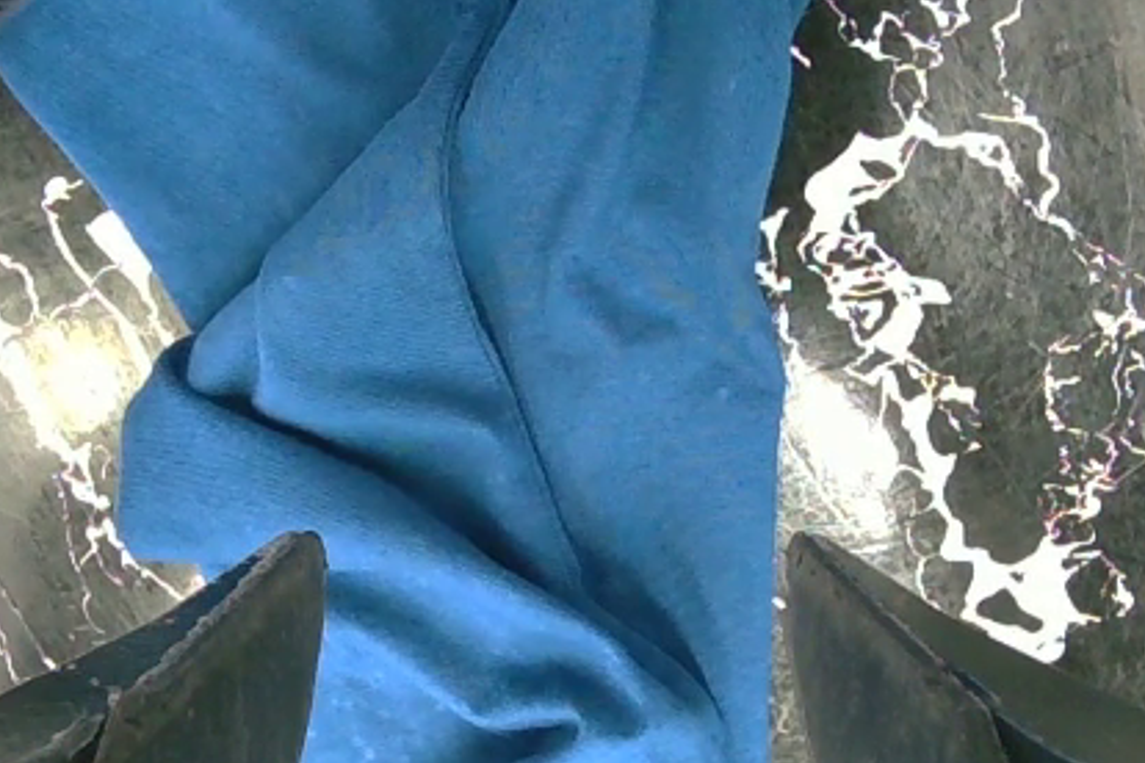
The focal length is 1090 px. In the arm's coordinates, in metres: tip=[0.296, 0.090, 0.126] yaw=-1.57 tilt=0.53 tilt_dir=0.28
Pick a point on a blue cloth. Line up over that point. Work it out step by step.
Blue cloth: at (405, 34)
Spot straight below the gripper: (626, 337)
Error right in the image ≈ -0.047 m
Error up in the image ≈ 0.066 m
Image right, in the arm's axes = (cos(yaw), sin(yaw)) = (cos(-1.57), sin(-1.57)) = (0.001, -1.000)
Image up, in the arm's axes = (-sin(yaw), cos(yaw)) = (1.000, 0.001)
Move = error right * image right + error up * image up = -0.047 * (0.001, -1.000) + 0.066 * (1.000, 0.001) = (0.066, 0.047) m
Goal = tip + move = (0.296, 0.090) + (0.066, 0.047) = (0.362, 0.137) m
Distance to move = sqrt(0.066^2 + 0.047^2) = 0.081 m
Lined up before the move (within 0.02 m)? 0.081 >= 0.02, so no
